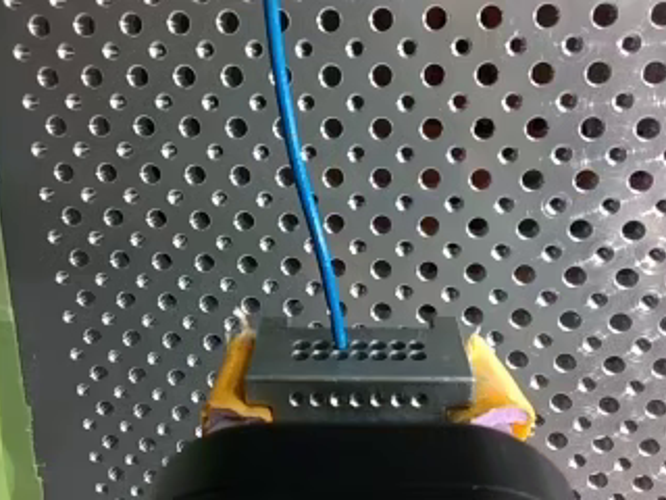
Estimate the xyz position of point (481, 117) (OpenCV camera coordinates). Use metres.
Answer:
(0.058, -0.052, 0.245)

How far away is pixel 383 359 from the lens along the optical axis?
11.6cm

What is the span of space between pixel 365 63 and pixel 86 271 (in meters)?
0.159

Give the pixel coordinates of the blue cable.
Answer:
[304,178]

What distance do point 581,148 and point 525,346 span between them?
0.087m

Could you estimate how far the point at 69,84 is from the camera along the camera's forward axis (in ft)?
0.877

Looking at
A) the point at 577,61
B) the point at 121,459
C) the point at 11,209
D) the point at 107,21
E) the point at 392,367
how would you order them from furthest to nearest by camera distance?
1. the point at 121,459
2. the point at 11,209
3. the point at 107,21
4. the point at 577,61
5. the point at 392,367

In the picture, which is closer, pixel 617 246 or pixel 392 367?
pixel 392 367

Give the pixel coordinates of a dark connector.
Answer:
(359, 365)

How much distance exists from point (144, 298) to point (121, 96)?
0.091 m

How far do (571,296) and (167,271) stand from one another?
7.00 inches

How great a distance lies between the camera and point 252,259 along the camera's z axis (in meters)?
0.285

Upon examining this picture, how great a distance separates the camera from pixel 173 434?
0.317 m

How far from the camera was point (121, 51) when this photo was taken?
0.851 ft

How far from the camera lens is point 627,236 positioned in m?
0.251

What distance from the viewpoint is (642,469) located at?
0.281 meters

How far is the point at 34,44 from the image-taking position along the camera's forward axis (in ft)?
0.868

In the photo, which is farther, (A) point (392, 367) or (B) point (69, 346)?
(B) point (69, 346)

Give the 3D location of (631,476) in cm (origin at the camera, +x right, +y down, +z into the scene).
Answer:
(13.7, 10.4, 28.3)
